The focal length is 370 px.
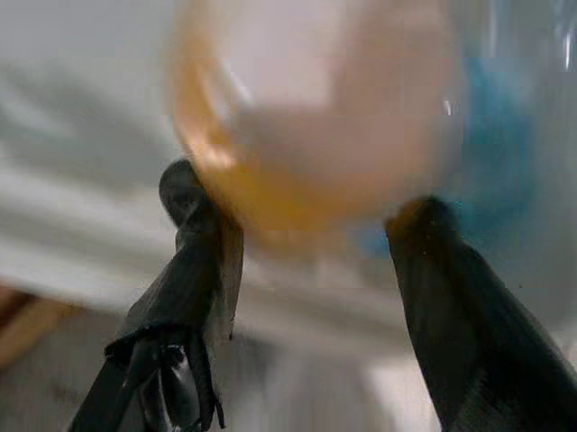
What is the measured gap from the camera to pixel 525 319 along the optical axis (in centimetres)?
6.4

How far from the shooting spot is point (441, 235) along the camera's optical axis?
0.263 feet

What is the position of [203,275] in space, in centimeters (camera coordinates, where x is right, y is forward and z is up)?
(-1.5, 6.6, -1.2)

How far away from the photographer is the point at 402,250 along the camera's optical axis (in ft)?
0.29

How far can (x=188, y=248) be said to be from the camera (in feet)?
0.23

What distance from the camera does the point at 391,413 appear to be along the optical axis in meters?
0.51

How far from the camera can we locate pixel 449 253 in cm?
7.4

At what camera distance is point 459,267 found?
7.0cm

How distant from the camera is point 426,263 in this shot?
77 millimetres

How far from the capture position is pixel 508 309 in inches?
2.45
